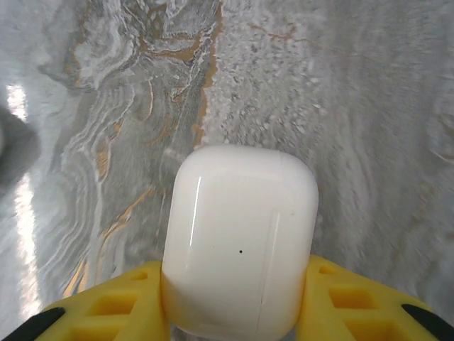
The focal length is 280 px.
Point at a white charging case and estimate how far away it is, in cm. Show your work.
Position in the image: (242, 220)
Opposite edges: (167, 233), (308, 254)
Span in the image = √((308 − 167)² + (254 − 233)²) = 143 px
True span ≈ 4.2 cm
Depth = focal length × true span / span in the image = 280 × 4.2 / 143 = 8.2 cm
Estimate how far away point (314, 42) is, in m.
0.119
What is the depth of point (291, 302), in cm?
6.9
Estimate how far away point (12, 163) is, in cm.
10.5
